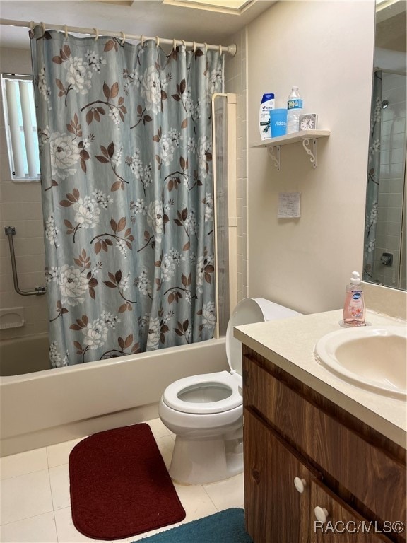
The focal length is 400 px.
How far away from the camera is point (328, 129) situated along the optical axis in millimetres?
1674

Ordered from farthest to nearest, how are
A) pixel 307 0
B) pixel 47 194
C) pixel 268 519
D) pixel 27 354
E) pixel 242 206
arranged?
pixel 27 354, pixel 242 206, pixel 47 194, pixel 307 0, pixel 268 519

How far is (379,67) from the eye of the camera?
4.65 feet

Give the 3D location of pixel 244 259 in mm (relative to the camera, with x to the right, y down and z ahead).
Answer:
(256, -76, 2461)

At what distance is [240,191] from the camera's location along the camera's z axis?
7.95ft

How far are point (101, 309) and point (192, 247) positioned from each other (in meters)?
0.66

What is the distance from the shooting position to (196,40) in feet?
7.89

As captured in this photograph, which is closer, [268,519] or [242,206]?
[268,519]

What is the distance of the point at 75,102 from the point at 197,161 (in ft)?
2.40

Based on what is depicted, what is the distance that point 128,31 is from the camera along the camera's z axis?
7.49 feet

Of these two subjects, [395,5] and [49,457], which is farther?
[49,457]

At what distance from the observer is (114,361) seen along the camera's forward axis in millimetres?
2234

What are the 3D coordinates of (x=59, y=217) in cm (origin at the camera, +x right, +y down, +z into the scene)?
(-76, -29, 211)

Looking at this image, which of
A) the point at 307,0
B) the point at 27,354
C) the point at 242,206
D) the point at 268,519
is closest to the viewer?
the point at 268,519

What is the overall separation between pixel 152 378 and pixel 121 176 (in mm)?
1163

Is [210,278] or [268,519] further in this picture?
[210,278]

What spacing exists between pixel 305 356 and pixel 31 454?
67.9 inches

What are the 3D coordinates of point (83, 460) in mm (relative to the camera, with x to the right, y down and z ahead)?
(-617, 974, 2051)

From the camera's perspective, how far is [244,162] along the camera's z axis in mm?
2355

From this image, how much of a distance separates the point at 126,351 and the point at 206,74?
168cm

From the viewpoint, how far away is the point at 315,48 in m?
1.71

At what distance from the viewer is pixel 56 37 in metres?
1.98

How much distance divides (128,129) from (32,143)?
1097 millimetres
